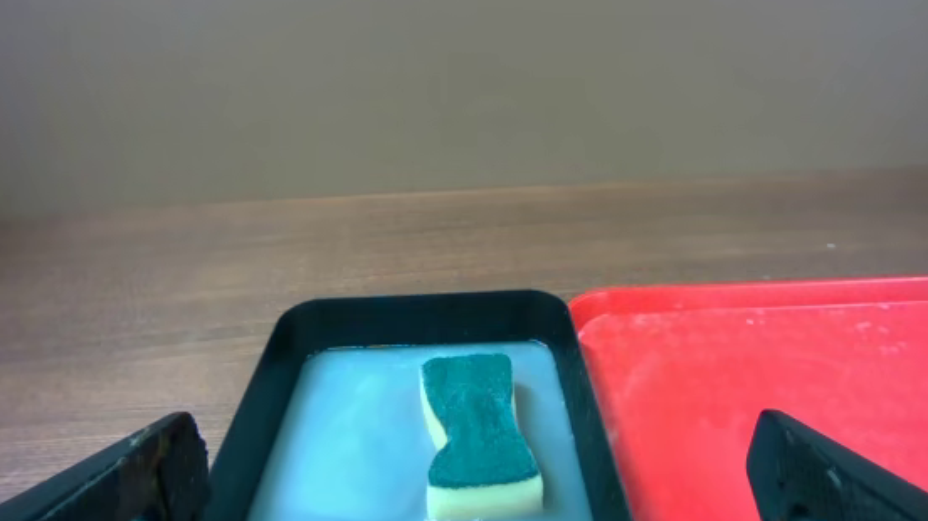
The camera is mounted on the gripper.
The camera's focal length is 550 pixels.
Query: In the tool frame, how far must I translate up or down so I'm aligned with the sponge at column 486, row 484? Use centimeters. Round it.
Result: You'd move 14 cm down.
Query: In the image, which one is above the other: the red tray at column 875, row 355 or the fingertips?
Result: In the image, the red tray at column 875, row 355 is above the fingertips.
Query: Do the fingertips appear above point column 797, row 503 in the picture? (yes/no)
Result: Yes.
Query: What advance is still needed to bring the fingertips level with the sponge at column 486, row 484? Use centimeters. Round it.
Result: Still 11 cm.
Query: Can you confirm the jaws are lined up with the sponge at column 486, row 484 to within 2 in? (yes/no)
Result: No.
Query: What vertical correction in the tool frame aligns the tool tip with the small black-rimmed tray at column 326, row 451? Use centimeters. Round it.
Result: Go 16 cm down.
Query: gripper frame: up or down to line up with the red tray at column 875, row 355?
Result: You'd move down.
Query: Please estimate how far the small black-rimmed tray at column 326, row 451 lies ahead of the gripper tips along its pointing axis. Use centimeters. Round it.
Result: Roughly 15 cm.
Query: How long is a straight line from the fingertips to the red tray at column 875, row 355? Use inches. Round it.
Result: It measures 15 in.
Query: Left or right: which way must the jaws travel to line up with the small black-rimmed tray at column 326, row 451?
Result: Left, judging by the image.
